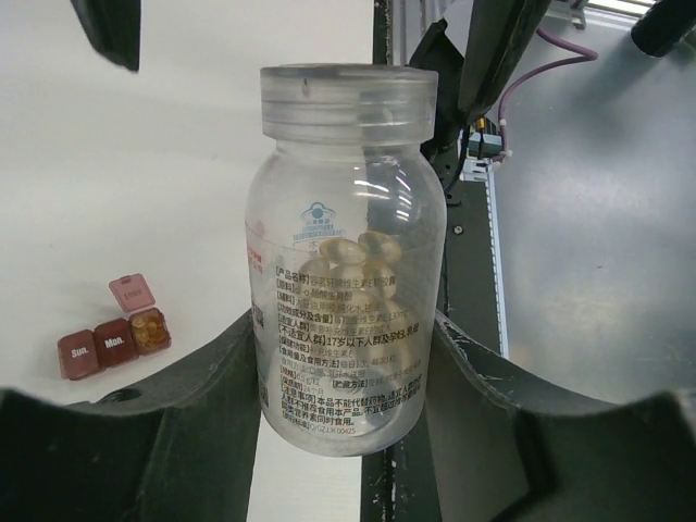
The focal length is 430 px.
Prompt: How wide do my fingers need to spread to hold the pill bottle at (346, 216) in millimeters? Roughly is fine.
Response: 48

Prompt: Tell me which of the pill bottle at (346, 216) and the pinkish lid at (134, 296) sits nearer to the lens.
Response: pill bottle

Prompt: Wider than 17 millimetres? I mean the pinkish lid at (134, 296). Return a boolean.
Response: true

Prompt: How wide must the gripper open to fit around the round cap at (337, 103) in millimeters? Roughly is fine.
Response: 15

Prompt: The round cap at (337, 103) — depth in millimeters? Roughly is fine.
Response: 83

